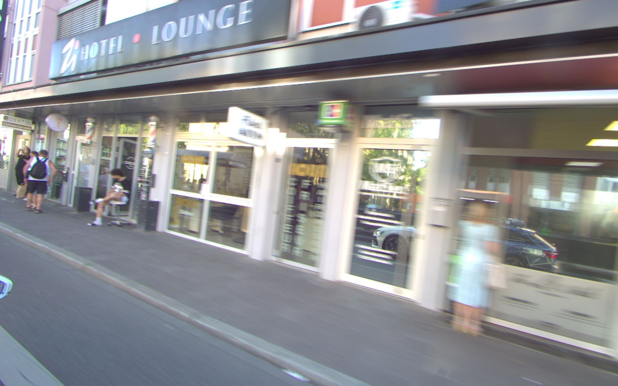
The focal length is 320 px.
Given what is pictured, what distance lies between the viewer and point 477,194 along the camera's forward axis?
432 cm

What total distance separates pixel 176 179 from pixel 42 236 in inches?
114

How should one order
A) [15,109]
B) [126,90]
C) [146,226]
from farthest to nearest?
[15,109] > [146,226] > [126,90]

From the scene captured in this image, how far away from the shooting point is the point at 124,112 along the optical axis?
8.76 meters

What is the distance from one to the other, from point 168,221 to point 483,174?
6996mm

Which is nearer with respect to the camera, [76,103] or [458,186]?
[458,186]

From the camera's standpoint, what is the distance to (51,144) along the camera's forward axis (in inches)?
454

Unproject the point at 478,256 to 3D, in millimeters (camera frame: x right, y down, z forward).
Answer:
(2077, 657, 3919)

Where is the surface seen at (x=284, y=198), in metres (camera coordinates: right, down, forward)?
(-0.55, -0.05, 6.67)

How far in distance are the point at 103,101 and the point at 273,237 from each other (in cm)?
564

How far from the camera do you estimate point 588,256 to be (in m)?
3.79

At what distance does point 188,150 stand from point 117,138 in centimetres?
277

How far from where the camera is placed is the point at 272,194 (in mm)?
6335

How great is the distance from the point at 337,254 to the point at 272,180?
197 centimetres

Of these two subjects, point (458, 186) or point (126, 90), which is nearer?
point (458, 186)

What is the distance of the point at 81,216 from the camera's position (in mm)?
9414

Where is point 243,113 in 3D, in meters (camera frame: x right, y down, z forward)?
(-1.19, -1.51, 5.63)

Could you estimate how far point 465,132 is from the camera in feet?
15.0

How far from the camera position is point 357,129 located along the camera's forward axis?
5395 millimetres

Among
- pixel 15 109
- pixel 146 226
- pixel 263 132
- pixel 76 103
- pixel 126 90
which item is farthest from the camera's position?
pixel 15 109

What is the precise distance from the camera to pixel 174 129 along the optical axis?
7.97 meters

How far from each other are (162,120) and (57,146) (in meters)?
6.62

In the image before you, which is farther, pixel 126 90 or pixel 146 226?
pixel 146 226
